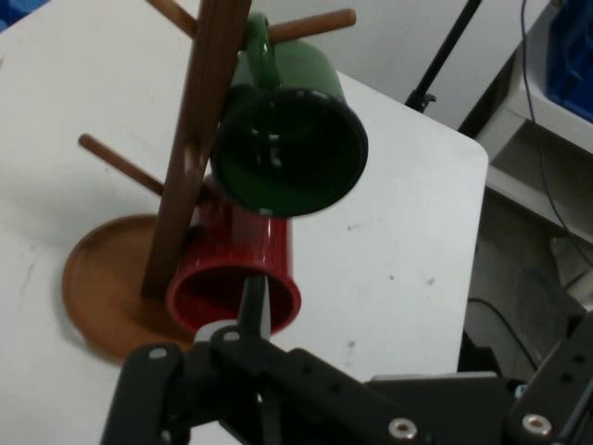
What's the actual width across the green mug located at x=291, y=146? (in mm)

Approximately 83 millimeters

